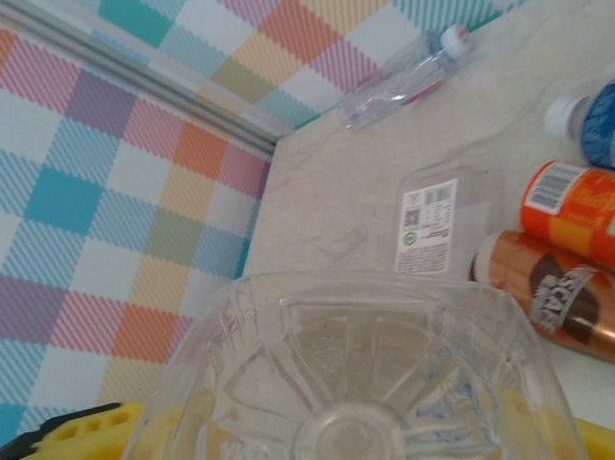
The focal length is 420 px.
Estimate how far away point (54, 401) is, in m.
0.623
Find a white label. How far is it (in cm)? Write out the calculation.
Location: (423, 251)
Endpoints: (421, 273), (430, 186)
Apparent span = √((430 - 421)² + (273 - 186)²) = 87 px
Physical span ≈ 8.1 cm
Depth = focal length × physical span / apparent span = 420 × 8.1 / 87 = 39.1 cm
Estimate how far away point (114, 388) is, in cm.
67.5
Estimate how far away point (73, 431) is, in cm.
20.6
